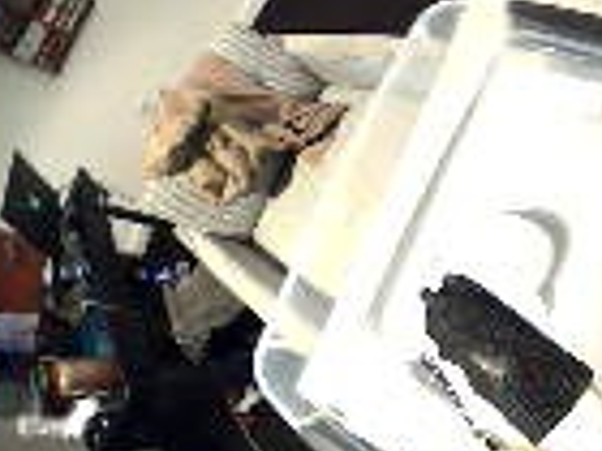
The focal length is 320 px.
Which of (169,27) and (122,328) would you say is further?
(169,27)

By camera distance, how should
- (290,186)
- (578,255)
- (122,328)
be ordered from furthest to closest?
(290,186), (122,328), (578,255)

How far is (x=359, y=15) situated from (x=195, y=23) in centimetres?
124.8

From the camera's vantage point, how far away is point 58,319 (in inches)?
38.74

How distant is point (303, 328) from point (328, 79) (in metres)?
0.915

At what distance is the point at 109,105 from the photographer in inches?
79.40

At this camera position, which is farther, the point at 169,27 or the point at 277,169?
the point at 169,27

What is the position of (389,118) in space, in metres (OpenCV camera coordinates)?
(0.087, -0.109, 0.307)

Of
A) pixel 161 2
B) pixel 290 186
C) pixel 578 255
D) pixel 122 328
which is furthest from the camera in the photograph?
pixel 161 2

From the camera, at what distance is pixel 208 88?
0.890 meters

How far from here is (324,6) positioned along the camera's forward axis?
1908 millimetres

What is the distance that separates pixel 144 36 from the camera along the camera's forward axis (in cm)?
196.7

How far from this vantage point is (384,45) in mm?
728

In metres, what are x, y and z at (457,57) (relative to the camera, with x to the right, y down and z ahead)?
(0.172, -0.190, 0.310)

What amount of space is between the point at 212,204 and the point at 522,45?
0.926 metres

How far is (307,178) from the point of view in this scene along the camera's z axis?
1015 mm

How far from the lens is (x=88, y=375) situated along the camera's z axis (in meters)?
0.648

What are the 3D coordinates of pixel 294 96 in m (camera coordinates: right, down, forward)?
(-0.027, -0.421, 1.017)

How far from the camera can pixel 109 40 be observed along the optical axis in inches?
72.24

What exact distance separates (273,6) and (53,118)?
5.983 ft

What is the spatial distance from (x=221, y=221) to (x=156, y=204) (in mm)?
213

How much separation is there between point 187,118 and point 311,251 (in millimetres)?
656

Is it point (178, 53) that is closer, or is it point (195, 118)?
point (195, 118)
